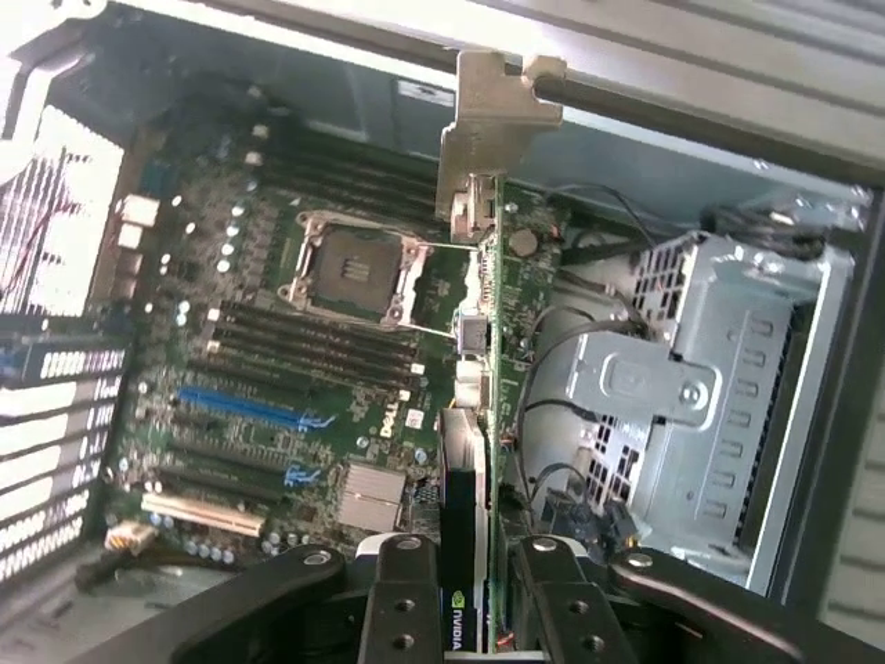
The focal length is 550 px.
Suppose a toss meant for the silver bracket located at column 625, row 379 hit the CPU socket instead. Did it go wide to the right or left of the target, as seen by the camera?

Left

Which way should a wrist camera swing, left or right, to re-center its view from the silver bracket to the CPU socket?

Left

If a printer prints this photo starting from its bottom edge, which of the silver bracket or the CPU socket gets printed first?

The silver bracket

